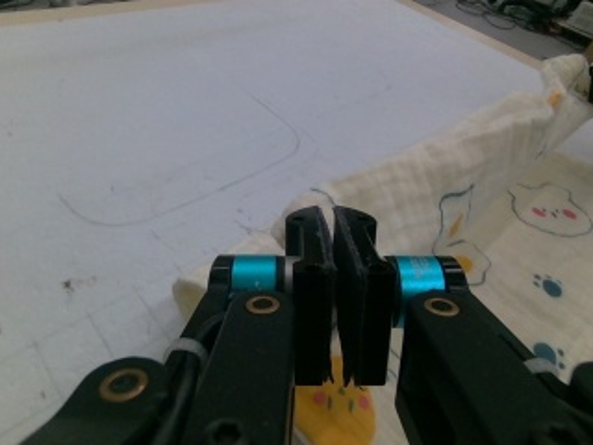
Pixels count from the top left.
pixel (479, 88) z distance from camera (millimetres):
380
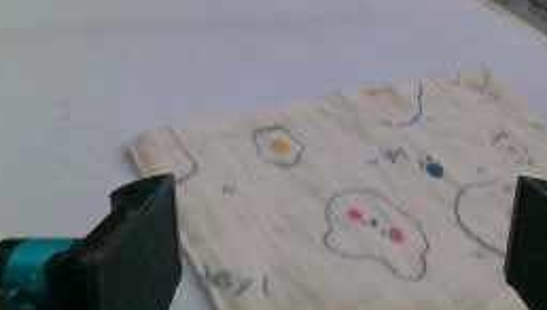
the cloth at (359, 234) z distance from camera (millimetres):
211
